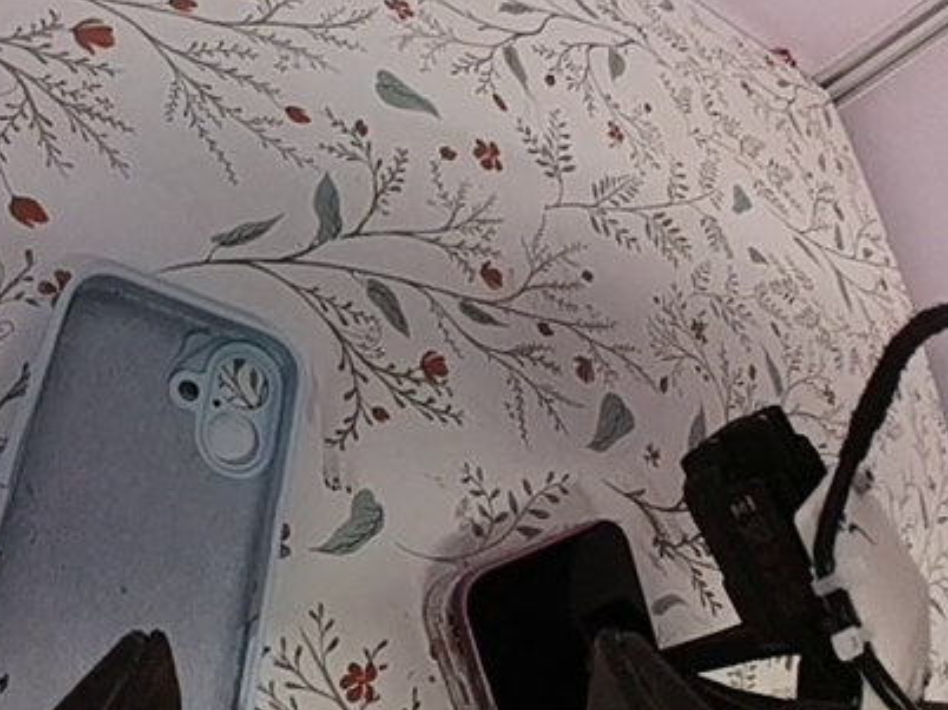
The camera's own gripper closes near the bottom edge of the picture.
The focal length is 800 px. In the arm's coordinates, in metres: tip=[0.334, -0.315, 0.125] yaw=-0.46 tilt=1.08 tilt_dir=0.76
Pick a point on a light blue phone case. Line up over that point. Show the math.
Light blue phone case: at (116, 529)
Where the gripper would land: (126, 672)
Error right in the image ≈ -0.007 m
Error up in the image ≈ 0.037 m
Image right, in the arm's axes = (cos(yaw), sin(yaw)) = (cos(-0.46), sin(-0.46)) = (0.896, -0.444)
Image up, in the arm's axes = (-sin(yaw), cos(yaw)) = (0.444, 0.896)
Move = error right × image right + error up × image up = -0.007 × (0.896, -0.444) + 0.037 × (0.444, 0.896) = (0.010, 0.036) m
Target = tip + move = (0.334, -0.315) + (0.010, 0.036) = (0.344, -0.279) m
Distance to move = √(0.010² + 0.036²) = 0.037 m
Lined up before the move (within 0.02 m)? 0.037 ≥ 0.02, so no
